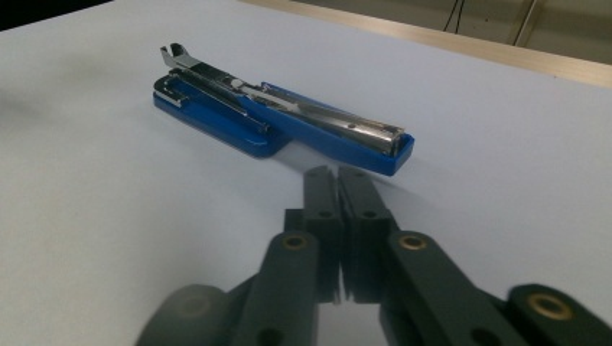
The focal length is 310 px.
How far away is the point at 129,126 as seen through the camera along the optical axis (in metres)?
0.243

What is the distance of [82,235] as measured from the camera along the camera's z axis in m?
0.170

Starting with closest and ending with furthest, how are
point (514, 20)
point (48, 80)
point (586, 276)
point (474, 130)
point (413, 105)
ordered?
point (586, 276)
point (474, 130)
point (413, 105)
point (48, 80)
point (514, 20)

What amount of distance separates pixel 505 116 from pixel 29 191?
1.074ft

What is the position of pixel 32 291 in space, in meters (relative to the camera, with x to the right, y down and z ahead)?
(-0.130, 0.057, 0.149)

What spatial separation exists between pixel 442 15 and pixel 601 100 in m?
1.221

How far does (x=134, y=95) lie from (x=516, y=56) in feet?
1.287

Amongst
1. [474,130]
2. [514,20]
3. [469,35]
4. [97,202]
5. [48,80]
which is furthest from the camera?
[469,35]

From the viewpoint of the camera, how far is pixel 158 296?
0.144m

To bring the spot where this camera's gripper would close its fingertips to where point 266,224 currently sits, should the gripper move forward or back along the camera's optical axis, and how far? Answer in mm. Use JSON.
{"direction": "forward", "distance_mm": 57}

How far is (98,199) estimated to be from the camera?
0.188m

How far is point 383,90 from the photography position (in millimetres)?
263

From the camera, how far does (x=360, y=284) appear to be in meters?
0.073

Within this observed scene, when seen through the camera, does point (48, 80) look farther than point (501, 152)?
Yes

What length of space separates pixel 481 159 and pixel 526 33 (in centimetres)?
129.9

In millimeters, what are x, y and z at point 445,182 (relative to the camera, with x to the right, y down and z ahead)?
(83, 6, 185)

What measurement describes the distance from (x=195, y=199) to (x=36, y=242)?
0.279 feet

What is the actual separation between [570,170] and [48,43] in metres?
0.528

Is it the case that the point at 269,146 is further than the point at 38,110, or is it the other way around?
the point at 38,110

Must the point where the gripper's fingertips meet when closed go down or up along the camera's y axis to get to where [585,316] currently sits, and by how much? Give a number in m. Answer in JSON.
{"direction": "down", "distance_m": 0.017}

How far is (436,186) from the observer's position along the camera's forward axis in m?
0.183

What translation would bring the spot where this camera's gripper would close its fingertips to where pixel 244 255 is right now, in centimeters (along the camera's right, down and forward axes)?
(-3.9, 3.5, 4.4)

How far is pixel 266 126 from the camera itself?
0.670 ft

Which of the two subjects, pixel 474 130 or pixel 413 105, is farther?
pixel 413 105

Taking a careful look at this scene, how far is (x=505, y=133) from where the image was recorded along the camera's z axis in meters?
0.215

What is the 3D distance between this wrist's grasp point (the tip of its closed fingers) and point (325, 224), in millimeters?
39

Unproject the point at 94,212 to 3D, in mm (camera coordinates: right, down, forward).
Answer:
(-123, 23, 181)
